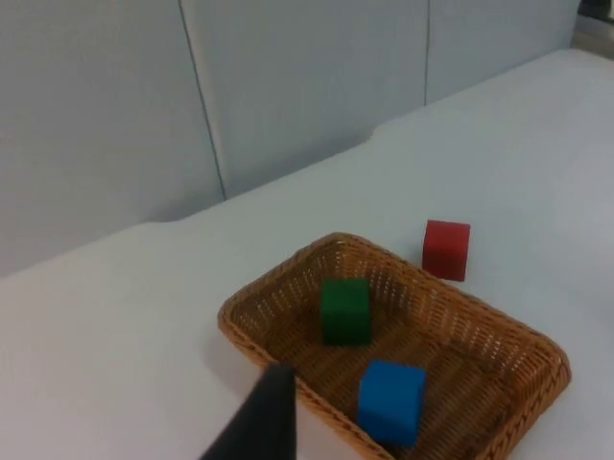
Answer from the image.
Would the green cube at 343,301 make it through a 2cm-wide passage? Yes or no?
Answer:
no
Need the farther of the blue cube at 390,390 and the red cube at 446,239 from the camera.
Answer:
the red cube
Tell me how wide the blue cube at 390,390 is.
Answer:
~5.3cm
